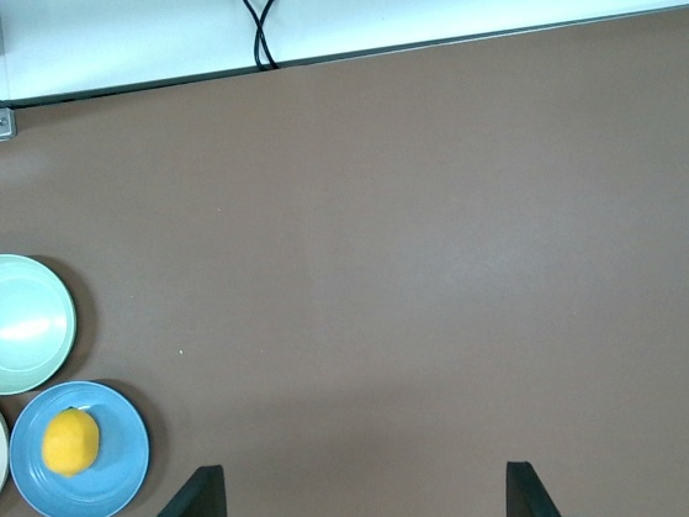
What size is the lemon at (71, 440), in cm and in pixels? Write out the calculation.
Actual size ≈ 8.4 cm
Edge pixels: (60, 474), (81, 411)
Apparent size = √((81 - 60)² + (474 - 411)²) = 66 px
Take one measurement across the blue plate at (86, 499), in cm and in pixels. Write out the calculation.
Actual size ≈ 19.1 cm
Edge pixels: (10, 452), (148, 452)
Apparent size = 148 - 10 = 138 px
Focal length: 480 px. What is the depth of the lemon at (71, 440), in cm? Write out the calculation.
Distance = focal length · actual size / apparent size = 480 · 8.4 / 66 = 61.1 cm
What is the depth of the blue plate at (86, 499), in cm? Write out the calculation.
Distance = focal length · actual size / apparent size = 480 · 19.1 / 138 = 66.4 cm
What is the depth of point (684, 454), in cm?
65.1
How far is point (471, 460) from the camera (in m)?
0.662
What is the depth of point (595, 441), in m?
0.656
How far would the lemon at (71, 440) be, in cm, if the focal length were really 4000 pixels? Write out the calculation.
Distance = focal length · actual size / apparent size = 4000 · 8.4 / 66 = 509.1 cm
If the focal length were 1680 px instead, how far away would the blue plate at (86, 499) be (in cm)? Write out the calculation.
Distance = focal length · actual size / apparent size = 1680 · 19.1 / 138 = 232.5 cm
